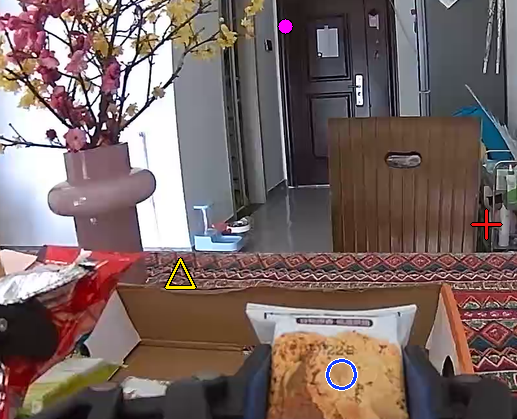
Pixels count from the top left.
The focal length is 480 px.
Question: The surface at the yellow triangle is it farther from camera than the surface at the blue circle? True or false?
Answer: True

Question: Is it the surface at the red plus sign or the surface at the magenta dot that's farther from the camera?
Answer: The surface at the magenta dot

